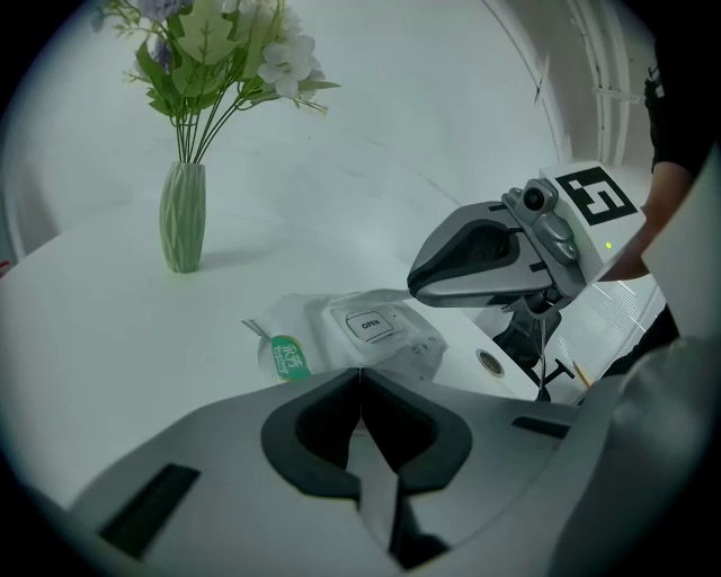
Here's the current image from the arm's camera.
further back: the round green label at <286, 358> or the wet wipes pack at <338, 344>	The wet wipes pack
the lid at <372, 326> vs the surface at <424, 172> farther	The surface at <424, 172>
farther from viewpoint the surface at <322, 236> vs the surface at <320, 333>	The surface at <322, 236>
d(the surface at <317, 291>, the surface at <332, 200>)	14 in
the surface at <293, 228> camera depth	19 in
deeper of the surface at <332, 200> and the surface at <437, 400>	The surface at <332, 200>
